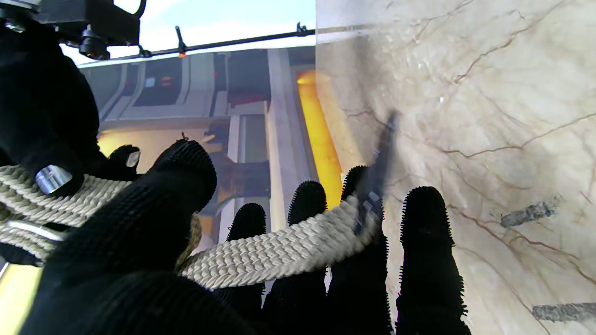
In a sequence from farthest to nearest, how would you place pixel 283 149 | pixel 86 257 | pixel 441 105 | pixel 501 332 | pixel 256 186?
pixel 283 149
pixel 256 186
pixel 441 105
pixel 501 332
pixel 86 257

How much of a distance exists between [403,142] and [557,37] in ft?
0.61

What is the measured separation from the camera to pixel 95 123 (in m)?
0.22

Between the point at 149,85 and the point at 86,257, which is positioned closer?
the point at 86,257

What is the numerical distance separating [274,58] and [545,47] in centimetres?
91.3

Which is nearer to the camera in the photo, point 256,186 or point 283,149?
point 256,186

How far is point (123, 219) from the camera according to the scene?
6.1 cm

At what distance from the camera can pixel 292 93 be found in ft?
2.88

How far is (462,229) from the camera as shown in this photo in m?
0.23

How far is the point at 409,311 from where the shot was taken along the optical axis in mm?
94

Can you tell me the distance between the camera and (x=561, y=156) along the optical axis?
0.14m

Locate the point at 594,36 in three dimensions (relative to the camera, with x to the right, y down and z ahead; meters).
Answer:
(0.132, -0.058, 0.122)

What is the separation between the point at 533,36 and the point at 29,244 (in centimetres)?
29.4

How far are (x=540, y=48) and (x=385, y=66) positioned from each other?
0.21 meters

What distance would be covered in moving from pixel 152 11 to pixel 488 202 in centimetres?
109.7

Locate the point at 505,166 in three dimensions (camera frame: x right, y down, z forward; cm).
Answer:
(13.4, 0.0, 17.8)

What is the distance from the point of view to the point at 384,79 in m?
0.35

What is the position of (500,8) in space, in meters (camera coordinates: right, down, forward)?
(0.124, -0.097, 0.170)

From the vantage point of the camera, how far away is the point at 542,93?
0.15 m

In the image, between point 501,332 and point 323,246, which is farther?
point 501,332

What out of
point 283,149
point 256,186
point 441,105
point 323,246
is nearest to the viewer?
point 323,246

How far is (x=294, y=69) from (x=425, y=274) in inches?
36.26

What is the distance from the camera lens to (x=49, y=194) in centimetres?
13.1
